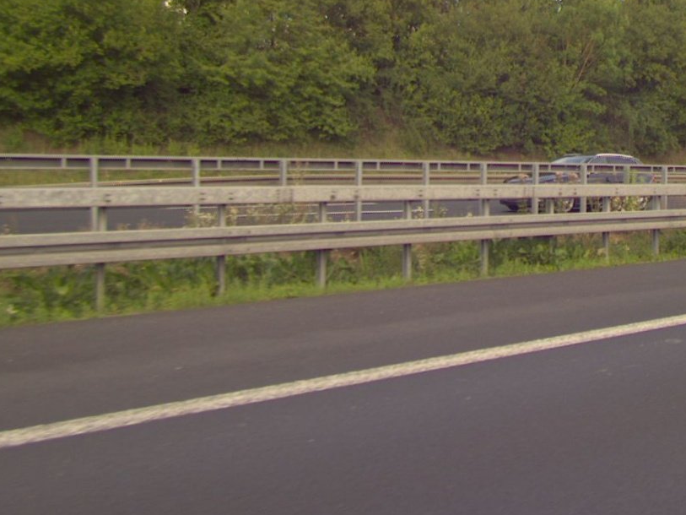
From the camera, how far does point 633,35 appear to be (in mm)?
43580

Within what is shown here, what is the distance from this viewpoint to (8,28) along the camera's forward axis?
2793 centimetres

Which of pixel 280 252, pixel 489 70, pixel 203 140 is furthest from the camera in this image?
pixel 489 70

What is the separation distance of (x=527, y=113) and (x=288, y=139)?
492 inches

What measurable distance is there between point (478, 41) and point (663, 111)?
1222 centimetres

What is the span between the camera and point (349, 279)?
1102cm

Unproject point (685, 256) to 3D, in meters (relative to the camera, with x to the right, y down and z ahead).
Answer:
(5.53, 0.02, 12.95)

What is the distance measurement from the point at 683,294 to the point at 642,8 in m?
39.7

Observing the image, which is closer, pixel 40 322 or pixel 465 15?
pixel 40 322

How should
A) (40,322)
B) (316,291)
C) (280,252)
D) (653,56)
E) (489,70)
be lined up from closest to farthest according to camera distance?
(40,322)
(316,291)
(280,252)
(489,70)
(653,56)

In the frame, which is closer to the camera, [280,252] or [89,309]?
[89,309]

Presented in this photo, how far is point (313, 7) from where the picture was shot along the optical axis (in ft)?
121

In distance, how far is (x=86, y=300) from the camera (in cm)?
925

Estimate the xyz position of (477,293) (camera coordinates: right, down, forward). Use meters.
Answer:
(1.53, 0.40, 9.51)

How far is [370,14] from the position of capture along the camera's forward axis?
3671 centimetres

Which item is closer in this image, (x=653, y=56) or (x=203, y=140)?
(x=203, y=140)

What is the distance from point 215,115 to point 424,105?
10.3 meters

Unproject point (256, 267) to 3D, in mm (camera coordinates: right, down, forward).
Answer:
(-1132, 104, 11837)

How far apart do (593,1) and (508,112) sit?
795cm

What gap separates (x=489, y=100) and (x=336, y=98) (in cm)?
824

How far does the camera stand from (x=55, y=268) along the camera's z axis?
955cm

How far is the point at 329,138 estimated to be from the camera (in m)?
34.9

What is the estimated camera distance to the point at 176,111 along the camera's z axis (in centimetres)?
3102
